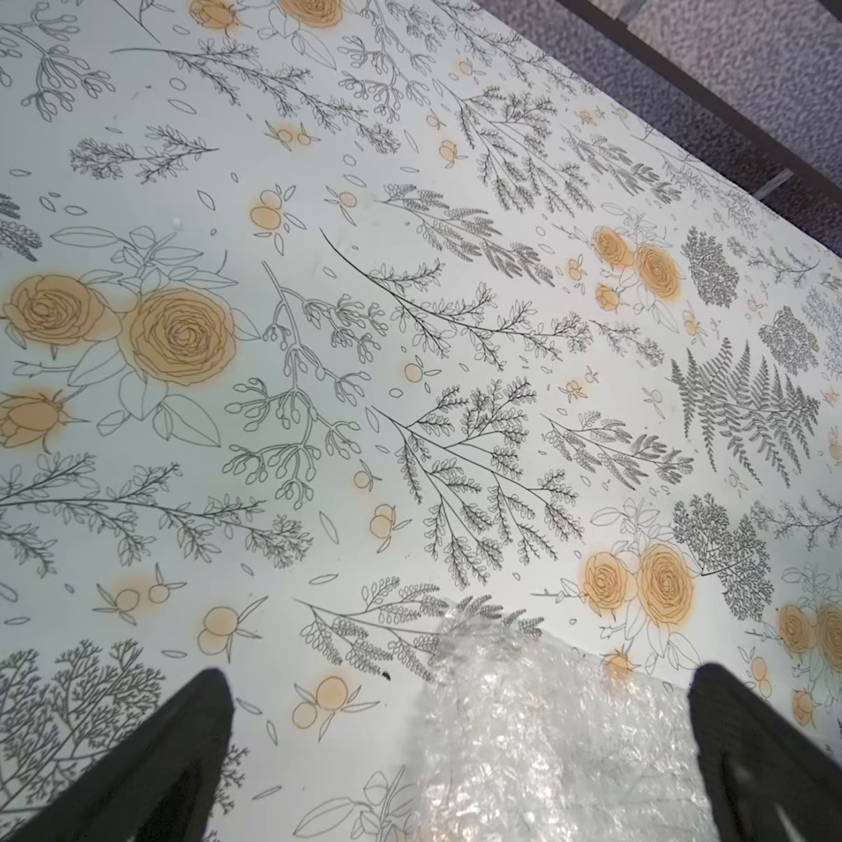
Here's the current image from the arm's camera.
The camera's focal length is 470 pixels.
| L/R of the bubble wrap near [557, 749] w.r.t. gripper | right |
| EE-frame vertical error the bubble wrap near [557, 749] | down 125 millimetres |
| depth to the bubble wrap near [557, 749] | 206 millimetres |
